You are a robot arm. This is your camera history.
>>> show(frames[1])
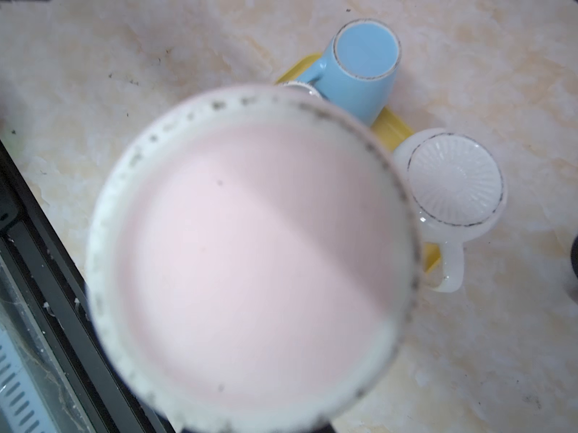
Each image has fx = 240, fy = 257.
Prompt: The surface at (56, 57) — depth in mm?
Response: 297 mm

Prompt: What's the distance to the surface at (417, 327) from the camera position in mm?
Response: 284 mm

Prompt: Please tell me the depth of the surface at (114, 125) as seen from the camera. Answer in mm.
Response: 289 mm

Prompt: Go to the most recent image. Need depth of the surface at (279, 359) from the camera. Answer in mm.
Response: 64 mm

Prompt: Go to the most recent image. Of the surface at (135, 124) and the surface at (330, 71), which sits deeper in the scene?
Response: the surface at (135, 124)

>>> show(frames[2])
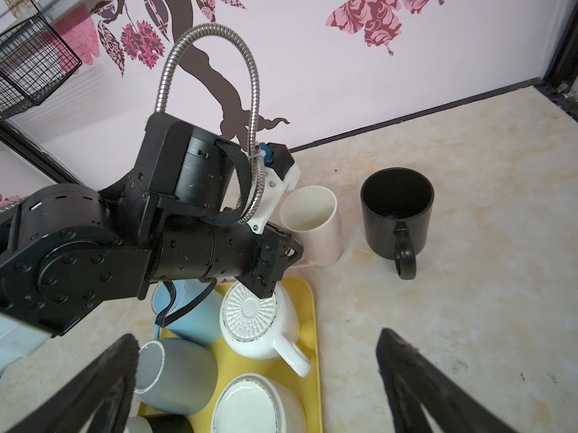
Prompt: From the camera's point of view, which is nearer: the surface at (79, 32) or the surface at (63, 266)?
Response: the surface at (63, 266)

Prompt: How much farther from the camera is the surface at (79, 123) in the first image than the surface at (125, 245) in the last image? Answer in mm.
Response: 142 mm

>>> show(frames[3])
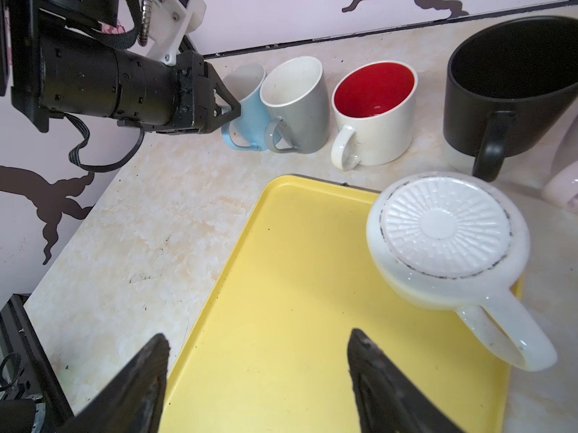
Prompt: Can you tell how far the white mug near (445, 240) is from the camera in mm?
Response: 181 mm

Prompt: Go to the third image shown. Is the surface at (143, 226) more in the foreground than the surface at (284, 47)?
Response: yes

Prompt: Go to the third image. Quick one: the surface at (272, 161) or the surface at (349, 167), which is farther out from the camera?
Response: the surface at (272, 161)

